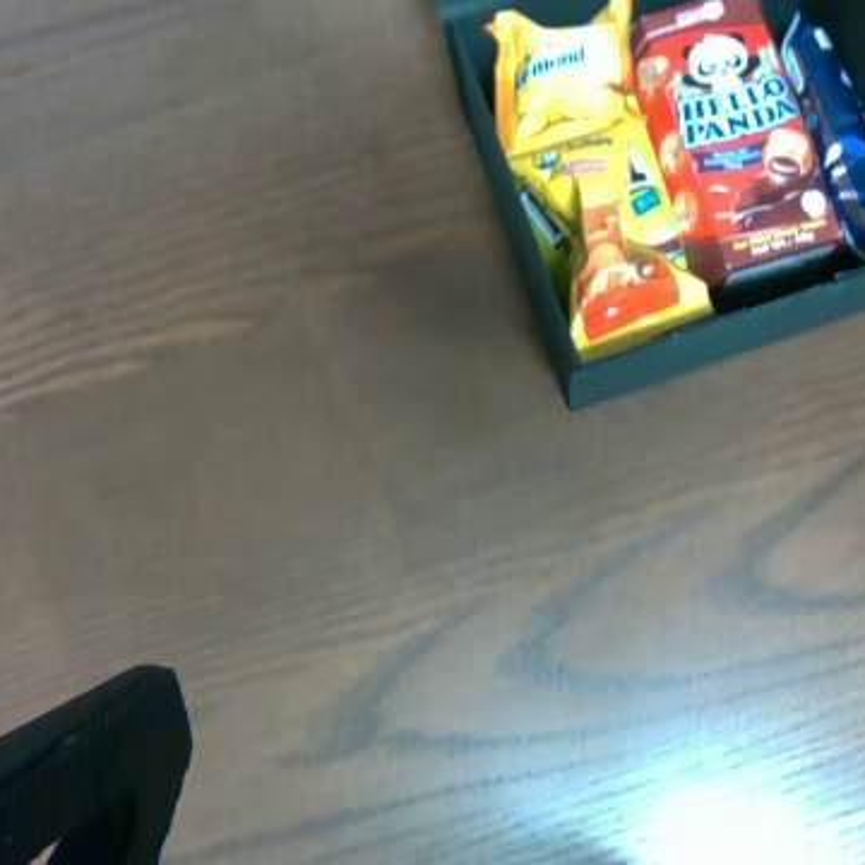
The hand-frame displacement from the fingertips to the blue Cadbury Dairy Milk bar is one hundred fifty-six millimetres right, twenty millimetres up and three hundred twenty-six millimetres forward.
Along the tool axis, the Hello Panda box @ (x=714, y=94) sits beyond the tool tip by three hundred forty-two millimetres.
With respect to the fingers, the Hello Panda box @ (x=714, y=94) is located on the right.
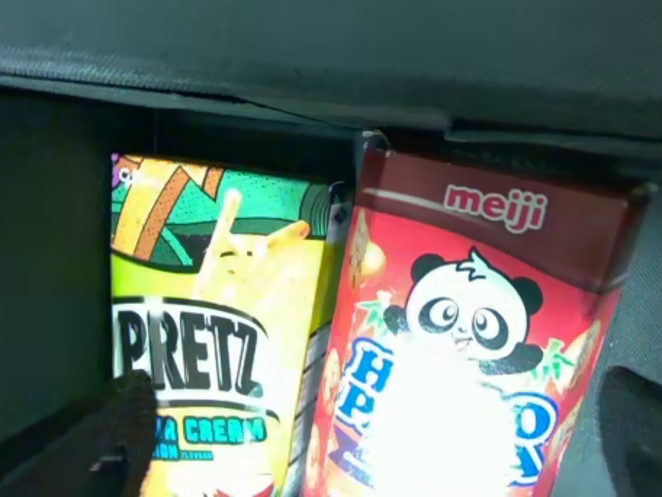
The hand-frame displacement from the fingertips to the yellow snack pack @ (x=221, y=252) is forty-six millimetres left, five millimetres up and fifty-eight millimetres forward.
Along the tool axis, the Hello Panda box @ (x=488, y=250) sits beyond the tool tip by twenty-nine millimetres.
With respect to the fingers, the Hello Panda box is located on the right.
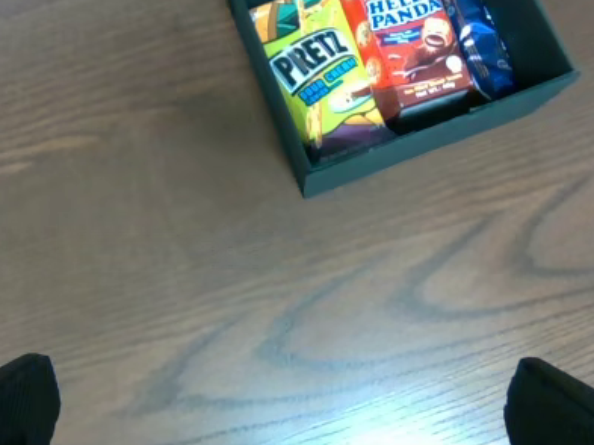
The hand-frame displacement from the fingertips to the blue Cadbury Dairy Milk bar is one hundred fifty-nine millimetres right, seventeen millimetres up and three hundred twenty-six millimetres forward.
